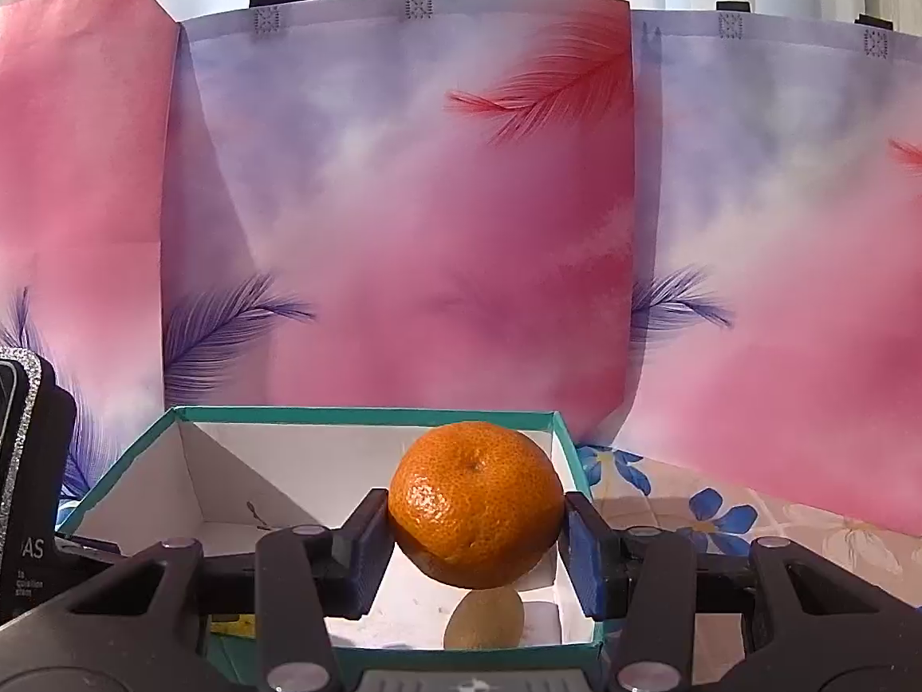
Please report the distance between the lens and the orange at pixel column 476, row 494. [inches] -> 4.7 in
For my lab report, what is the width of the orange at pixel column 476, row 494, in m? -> 0.038 m
